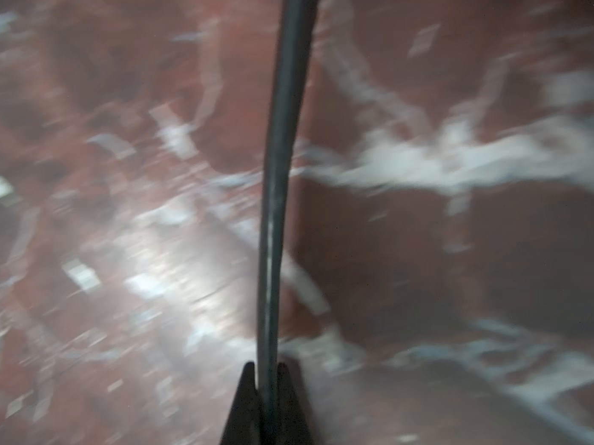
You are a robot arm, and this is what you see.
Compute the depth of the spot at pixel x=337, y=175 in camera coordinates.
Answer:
Approximately 9.6 centimeters.
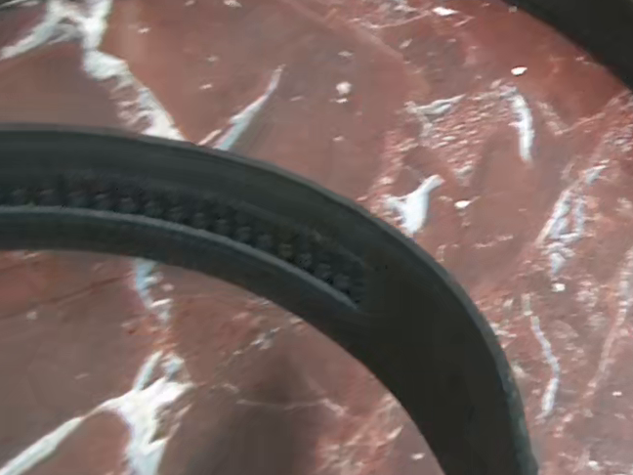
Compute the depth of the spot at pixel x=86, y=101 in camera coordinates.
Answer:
Approximately 22.6 centimeters.
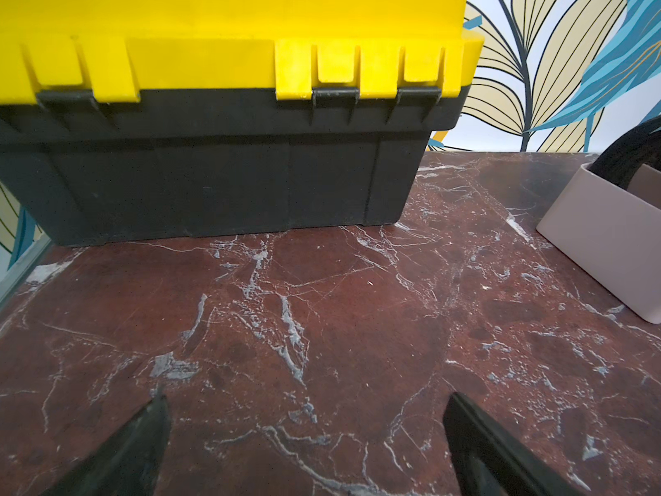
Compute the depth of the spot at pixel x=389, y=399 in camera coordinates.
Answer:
Approximately 18.3 centimeters.
